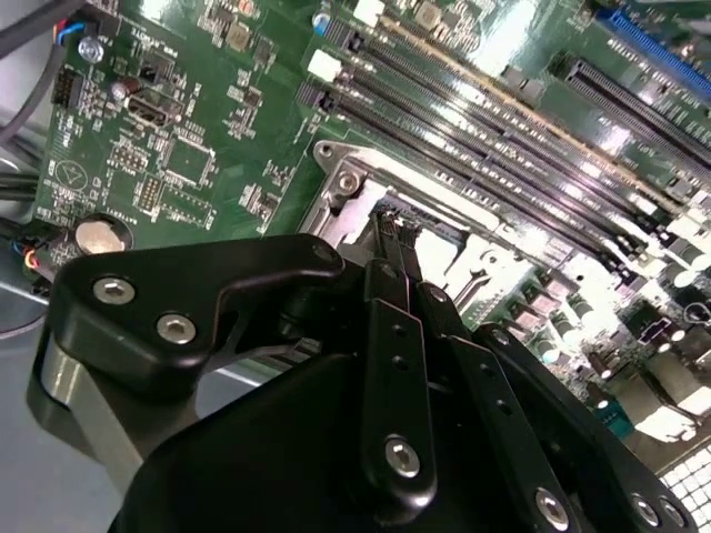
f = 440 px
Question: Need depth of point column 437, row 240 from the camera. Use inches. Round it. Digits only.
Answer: 7

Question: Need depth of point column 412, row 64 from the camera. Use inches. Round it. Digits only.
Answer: 6

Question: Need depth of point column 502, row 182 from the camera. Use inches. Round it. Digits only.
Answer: 7

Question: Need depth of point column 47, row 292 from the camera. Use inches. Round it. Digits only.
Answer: 8

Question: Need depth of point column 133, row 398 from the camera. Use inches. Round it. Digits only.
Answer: 3

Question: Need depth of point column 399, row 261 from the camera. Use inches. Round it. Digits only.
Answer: 6

